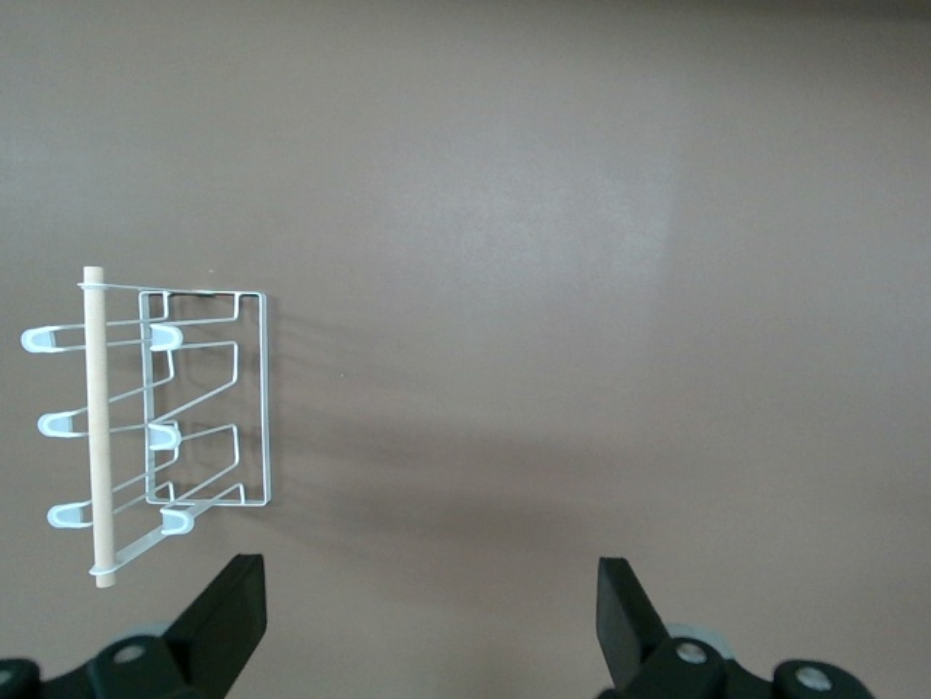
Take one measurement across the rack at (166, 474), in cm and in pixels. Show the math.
True size ≈ 26.5 cm
Edges: (143, 287), (150, 548)
Apparent size = √((150 - 143)² + (548 - 287)²) = 261 px
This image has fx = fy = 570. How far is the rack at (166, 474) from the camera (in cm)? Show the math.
Distance from the camera = focal length × true size / apparent size = 570 × 26.5 / 261 = 57.9 cm
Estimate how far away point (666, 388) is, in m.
0.579
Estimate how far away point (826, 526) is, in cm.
58.5
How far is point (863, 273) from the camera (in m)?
0.558
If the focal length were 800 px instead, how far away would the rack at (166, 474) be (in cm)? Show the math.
Distance from the camera = focal length × true size / apparent size = 800 × 26.5 / 261 = 81.2 cm
